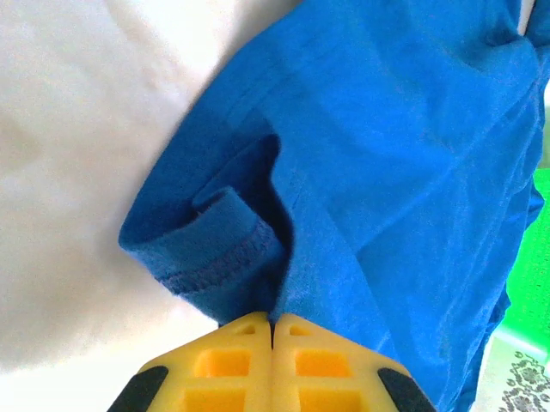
camera to the spot at pixel (x=354, y=31) distance pls
(Unit: centimetres) Roughly is fine. Format: JSON -> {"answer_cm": 14}
Give the 3D distance separating the spot at pixel (x=25, y=384) and the spot at pixel (x=382, y=115). (Unit: centimetres) Roughly is fine. Format: JSON -> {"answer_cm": 16}
What is the depth value of the spot at pixel (x=195, y=247) in centimetres? Roughly is fine. Format: JSON -> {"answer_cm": 9}
What is the Euclidean distance between the spot at pixel (x=195, y=247) and the spot at pixel (x=259, y=154) in centimetres? Roughly is fine. Format: JSON -> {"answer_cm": 4}
Tell me whether the spot at pixel (x=259, y=154) is closer to the camera than the spot at pixel (x=25, y=384). Format: JSON -> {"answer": false}
